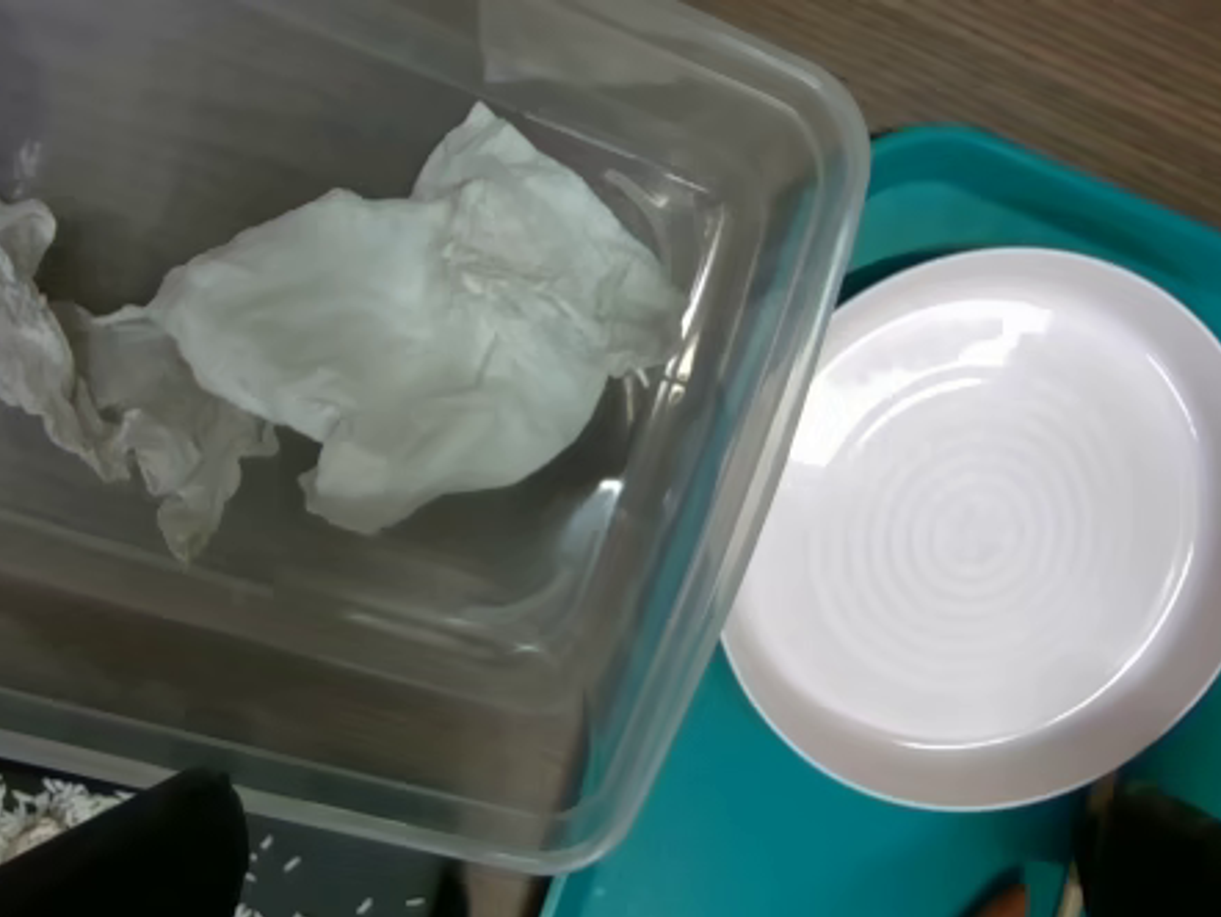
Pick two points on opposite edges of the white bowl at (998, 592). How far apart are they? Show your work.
True size ≈ 18.7 cm
Edges: (924, 806), (1110, 265)
Apparent size = √((1110 − 924)² + (806 − 265)²) = 572 px
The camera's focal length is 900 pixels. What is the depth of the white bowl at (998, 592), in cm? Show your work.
Distance from the camera = focal length × true size / apparent size = 900 × 18.7 / 572 = 29.4 cm
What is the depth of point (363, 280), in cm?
24.6
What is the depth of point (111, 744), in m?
0.284
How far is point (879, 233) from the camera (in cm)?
28.2
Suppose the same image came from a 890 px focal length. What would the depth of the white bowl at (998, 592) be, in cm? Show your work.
Distance from the camera = focal length × true size / apparent size = 890 × 18.7 / 572 = 29.1 cm
